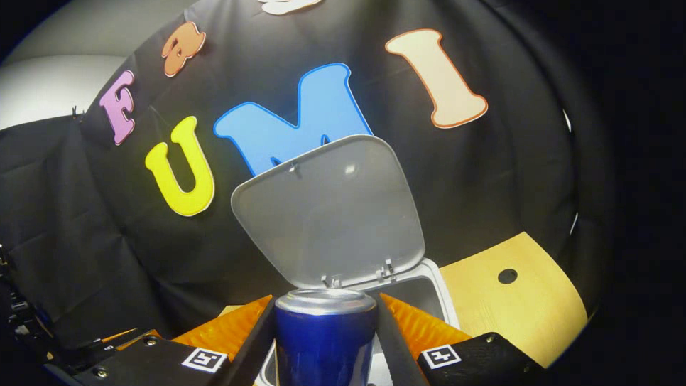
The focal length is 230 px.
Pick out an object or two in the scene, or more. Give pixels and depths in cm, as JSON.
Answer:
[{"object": "blue pop can", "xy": [322, 352], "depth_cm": 9.2}, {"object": "lid", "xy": [327, 210], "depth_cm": 23.9}]

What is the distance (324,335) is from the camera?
0.097 metres

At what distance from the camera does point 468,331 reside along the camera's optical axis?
0.343m

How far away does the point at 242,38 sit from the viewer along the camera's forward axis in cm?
42.6

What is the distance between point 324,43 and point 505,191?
618 millimetres

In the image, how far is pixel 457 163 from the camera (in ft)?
1.610

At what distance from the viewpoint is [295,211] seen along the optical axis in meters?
0.240

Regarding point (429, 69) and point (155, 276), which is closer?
point (429, 69)

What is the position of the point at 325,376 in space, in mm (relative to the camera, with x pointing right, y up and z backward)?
(-7, -113, -86)

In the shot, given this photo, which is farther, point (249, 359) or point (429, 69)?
point (429, 69)

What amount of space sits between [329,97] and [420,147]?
23.6 centimetres

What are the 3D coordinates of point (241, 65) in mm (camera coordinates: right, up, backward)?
(-245, 366, -447)

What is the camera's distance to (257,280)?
2.031 ft

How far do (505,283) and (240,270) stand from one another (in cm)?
74.5

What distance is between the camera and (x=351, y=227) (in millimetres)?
245

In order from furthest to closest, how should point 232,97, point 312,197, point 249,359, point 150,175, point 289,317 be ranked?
1. point 150,175
2. point 232,97
3. point 312,197
4. point 289,317
5. point 249,359

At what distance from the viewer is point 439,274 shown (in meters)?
0.225

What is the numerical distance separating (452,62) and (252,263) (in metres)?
0.817
